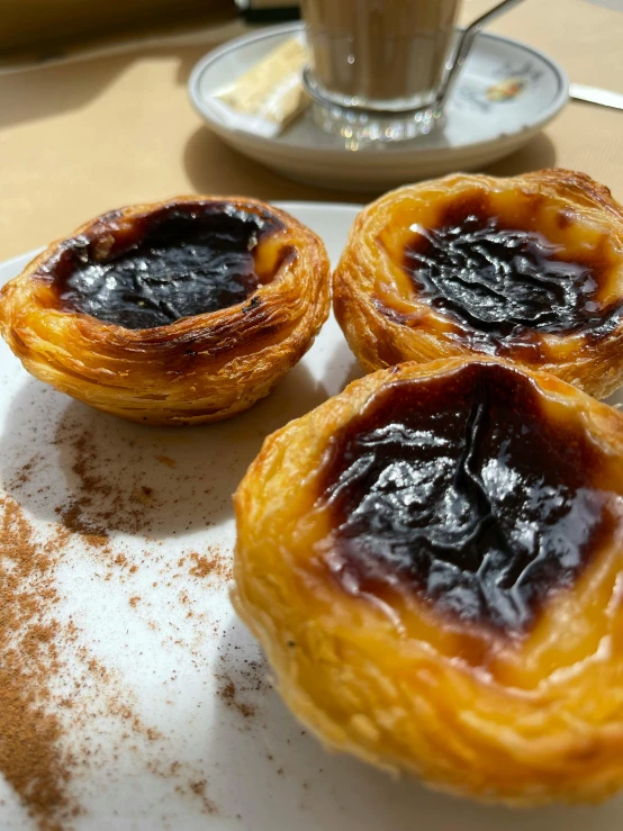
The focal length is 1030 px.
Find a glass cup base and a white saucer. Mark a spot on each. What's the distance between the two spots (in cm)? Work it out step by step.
Glass cup base: at (368, 118), depth ≈ 41.0 cm
White saucer: at (411, 157), depth ≈ 37.6 cm
Difference across the image ≈ 2.8 cm
Depth difference = 41.0 - 37.6 = 3.4 cm
Distance = √(difference across the image² + depth difference²) = √(2.8² + 3.4²) = 4.4 cm
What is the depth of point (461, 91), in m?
0.432
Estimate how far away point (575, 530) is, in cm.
25.5
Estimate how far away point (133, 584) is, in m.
0.283
